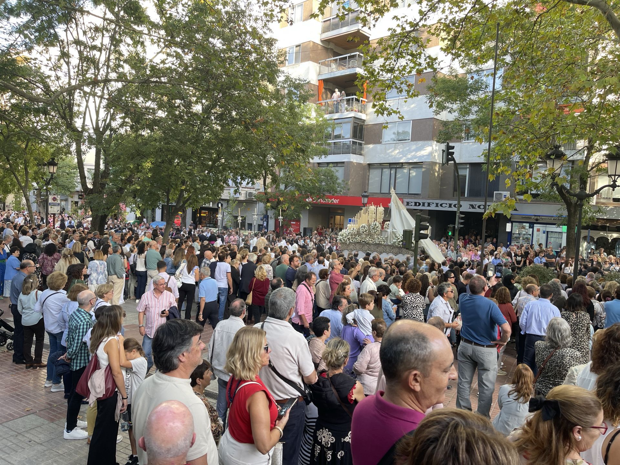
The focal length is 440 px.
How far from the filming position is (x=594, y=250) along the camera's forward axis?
26.1m

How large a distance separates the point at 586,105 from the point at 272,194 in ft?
27.5

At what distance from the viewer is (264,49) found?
1449cm

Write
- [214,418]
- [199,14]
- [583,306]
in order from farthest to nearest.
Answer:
[199,14], [583,306], [214,418]

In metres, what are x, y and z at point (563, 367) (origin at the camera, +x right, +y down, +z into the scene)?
(2.75, 1.47, 4.73)

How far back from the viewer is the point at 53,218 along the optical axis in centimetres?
3078

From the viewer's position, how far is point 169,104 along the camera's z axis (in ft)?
40.4

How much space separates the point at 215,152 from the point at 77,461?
11.6 m

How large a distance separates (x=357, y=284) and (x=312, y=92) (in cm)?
2711

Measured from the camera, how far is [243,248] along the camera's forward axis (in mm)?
12094

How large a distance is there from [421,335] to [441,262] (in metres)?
15.7

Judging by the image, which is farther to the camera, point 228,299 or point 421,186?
point 421,186

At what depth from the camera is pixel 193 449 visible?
8.29 ft

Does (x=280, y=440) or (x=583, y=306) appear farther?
(x=583, y=306)

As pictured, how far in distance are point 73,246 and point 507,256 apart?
633 inches

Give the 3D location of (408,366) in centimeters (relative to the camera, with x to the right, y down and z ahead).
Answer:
(48, 64, 210)

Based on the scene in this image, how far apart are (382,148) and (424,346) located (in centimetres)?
3527

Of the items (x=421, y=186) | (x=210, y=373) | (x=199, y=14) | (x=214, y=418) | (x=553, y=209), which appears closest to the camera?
(x=214, y=418)

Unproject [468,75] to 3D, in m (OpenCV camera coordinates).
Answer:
(9.55, -9.47, 26.28)

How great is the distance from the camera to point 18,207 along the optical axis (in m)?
48.3

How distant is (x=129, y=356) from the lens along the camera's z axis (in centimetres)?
442

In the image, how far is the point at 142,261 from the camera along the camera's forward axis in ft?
39.5

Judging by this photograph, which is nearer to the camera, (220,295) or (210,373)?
(210,373)
